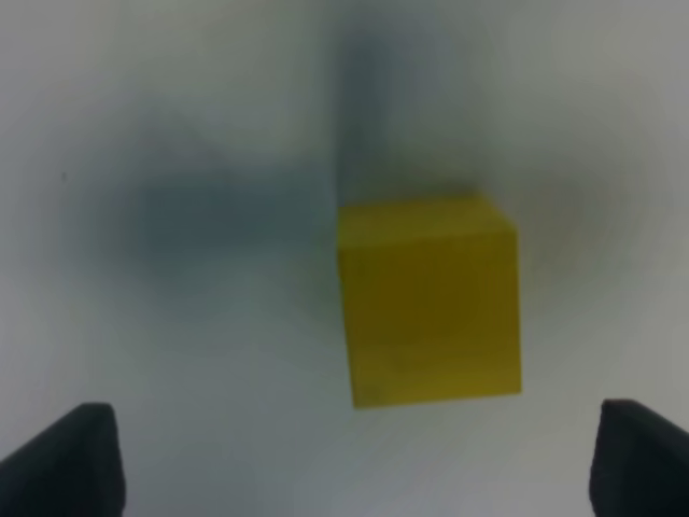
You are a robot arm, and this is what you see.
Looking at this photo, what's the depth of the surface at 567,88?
about 170 mm
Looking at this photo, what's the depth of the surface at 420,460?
about 207 mm
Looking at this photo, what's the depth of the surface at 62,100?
about 173 mm
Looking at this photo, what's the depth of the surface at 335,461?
about 207 mm
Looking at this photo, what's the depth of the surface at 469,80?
about 170 mm
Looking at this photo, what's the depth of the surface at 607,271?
about 186 mm
